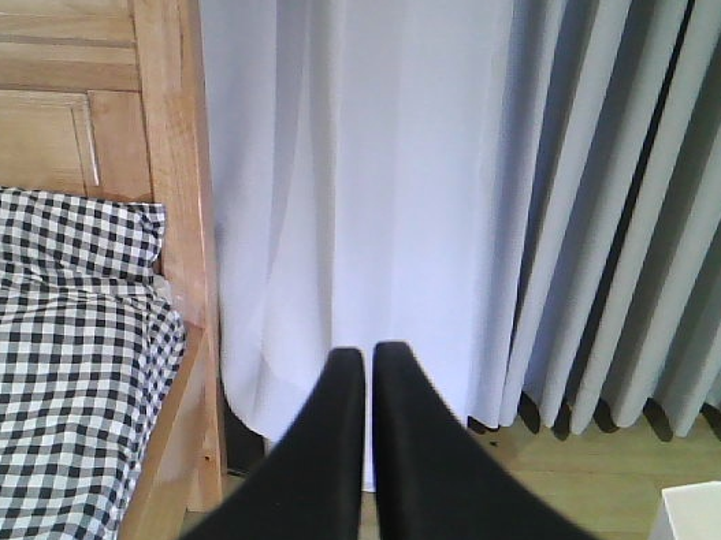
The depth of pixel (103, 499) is 0.62 m.
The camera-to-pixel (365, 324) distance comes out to 1.04 m.
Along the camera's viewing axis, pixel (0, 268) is 0.80 m out.
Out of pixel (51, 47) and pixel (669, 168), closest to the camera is pixel (51, 47).
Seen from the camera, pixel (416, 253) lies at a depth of 1.01 m.
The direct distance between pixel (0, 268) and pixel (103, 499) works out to 0.34 m.
